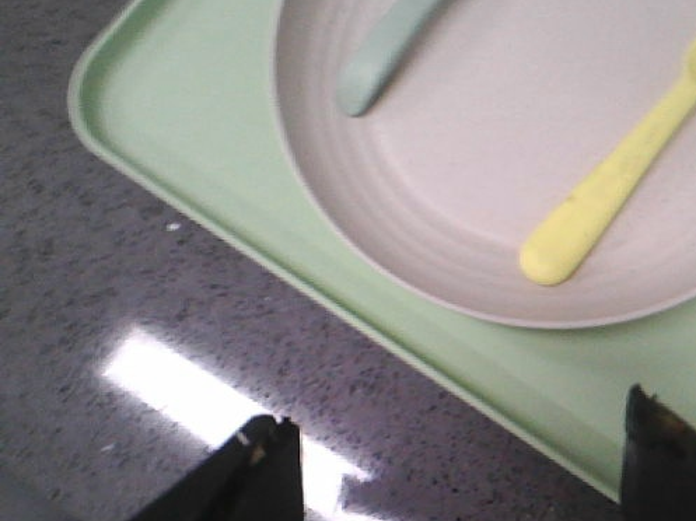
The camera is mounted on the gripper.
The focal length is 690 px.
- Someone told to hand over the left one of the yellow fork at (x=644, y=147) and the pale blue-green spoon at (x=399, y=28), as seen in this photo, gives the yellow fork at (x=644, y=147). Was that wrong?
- yes
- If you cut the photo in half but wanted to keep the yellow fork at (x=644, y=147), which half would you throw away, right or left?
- left
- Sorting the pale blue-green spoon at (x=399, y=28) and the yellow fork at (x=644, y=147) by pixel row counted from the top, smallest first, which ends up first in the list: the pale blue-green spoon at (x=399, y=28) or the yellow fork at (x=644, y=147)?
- the pale blue-green spoon
